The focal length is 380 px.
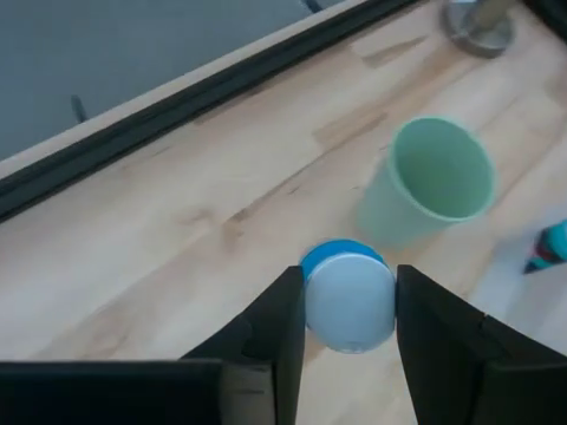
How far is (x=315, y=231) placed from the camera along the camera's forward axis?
13.31 inches

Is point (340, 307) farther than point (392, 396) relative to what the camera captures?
No

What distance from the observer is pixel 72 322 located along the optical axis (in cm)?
28.3

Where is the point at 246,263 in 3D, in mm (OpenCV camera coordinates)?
(-30, 42, 318)

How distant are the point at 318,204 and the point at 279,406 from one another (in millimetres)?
292

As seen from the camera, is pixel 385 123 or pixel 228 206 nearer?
pixel 228 206

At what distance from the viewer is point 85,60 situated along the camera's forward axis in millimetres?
1308

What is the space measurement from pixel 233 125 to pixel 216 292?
0.155 m

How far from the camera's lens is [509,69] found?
0.462 m

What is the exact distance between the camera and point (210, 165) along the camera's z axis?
34.4 centimetres

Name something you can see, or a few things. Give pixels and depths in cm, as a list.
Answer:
- dark rail [176,108]: 34.7 cm

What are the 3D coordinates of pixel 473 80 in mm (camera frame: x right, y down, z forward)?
(230, -160, 443)

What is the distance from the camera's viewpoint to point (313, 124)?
37.9 centimetres

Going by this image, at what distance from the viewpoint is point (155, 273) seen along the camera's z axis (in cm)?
30.4

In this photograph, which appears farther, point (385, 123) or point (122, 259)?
point (385, 123)

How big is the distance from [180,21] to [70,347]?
1.421 meters

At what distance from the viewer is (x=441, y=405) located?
69 millimetres

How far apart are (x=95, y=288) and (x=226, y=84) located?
0.208 m
